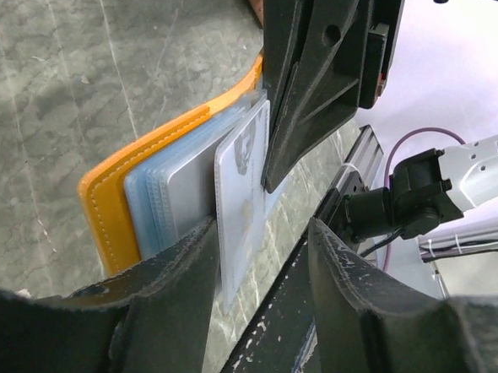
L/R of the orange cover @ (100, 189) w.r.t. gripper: Left
